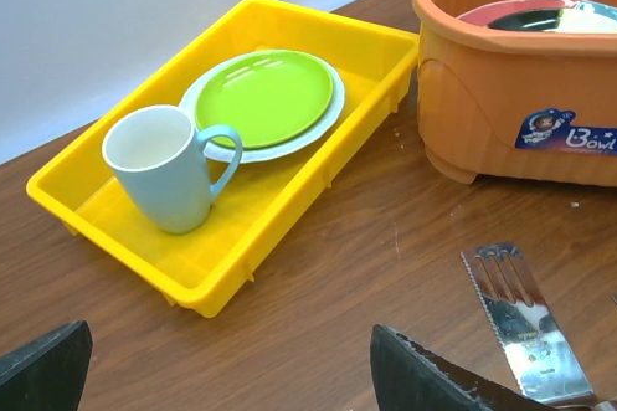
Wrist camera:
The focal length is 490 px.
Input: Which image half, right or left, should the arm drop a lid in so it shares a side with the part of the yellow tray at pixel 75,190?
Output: left
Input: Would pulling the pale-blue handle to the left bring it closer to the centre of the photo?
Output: no
